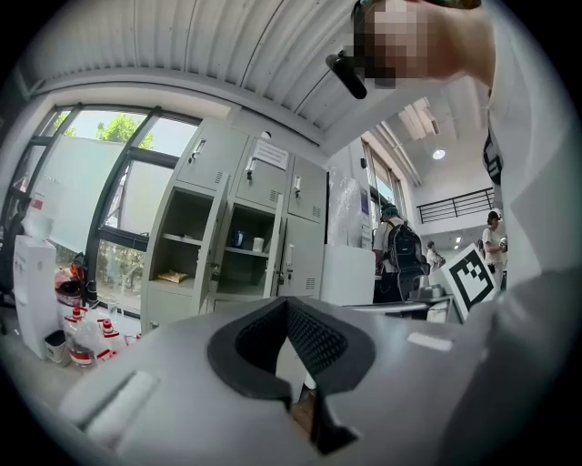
- What is the depth value of pixel (283, 208) in inches? Round it. Just the number.
= 30
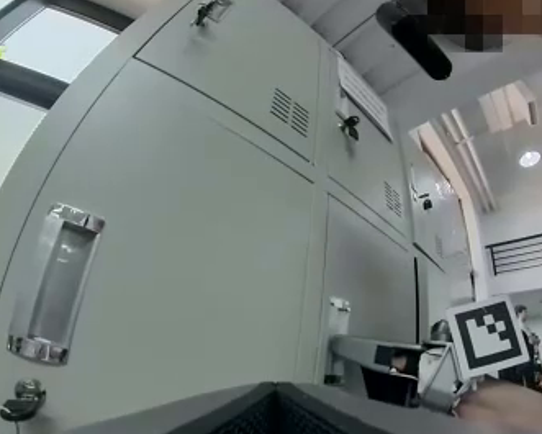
- What is the depth value of pixel (328, 246) in inches? Round it. Just the number.
= 12
